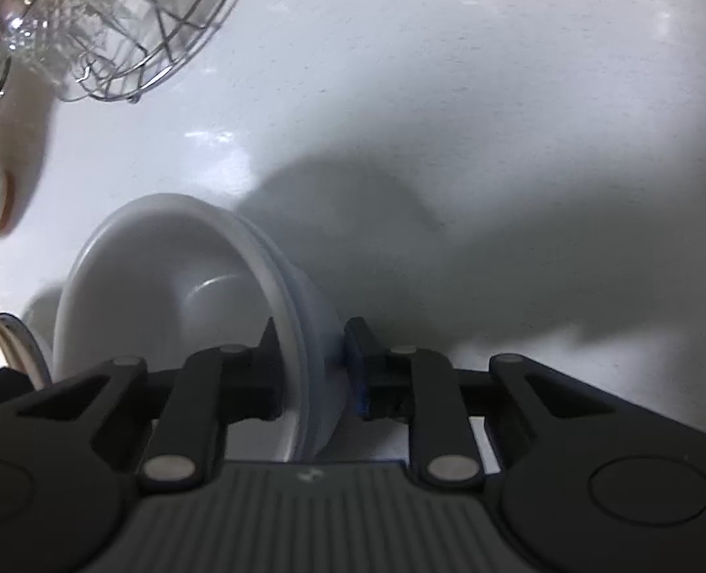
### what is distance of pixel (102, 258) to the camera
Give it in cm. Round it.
Maybe 16 centimeters.

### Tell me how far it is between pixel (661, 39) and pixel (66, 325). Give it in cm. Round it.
It's about 24 centimeters.

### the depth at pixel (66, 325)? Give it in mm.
Close to 156 millimeters.

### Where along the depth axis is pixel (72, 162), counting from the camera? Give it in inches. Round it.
That's 11 inches.

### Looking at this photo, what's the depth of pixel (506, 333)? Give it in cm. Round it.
Close to 16 centimeters.

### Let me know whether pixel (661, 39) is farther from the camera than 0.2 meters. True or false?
false

